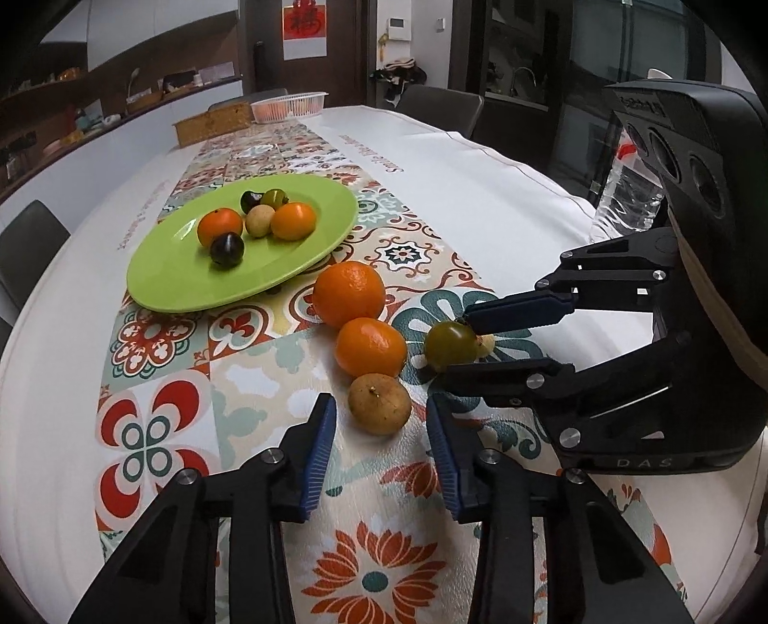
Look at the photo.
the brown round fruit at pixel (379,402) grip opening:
26 millimeters
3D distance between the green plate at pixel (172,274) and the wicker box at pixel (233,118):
838 millimeters
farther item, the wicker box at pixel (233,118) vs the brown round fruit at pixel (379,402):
the wicker box
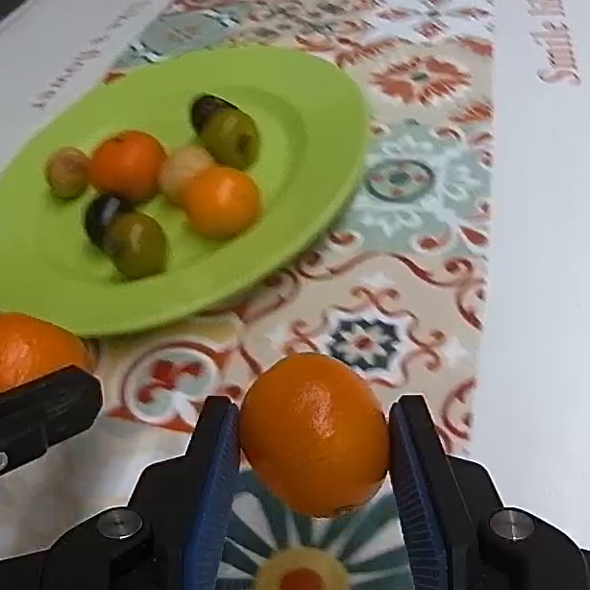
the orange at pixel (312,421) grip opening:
29 millimeters
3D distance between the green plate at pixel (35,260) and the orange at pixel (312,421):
216 millimeters
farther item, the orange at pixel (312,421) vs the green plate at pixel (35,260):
the green plate
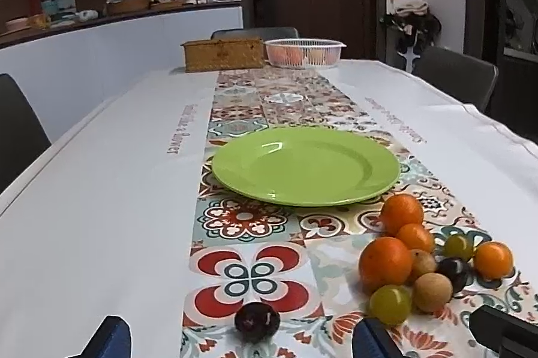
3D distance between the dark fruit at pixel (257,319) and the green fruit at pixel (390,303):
89 millimeters
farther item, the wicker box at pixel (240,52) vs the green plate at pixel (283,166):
the wicker box
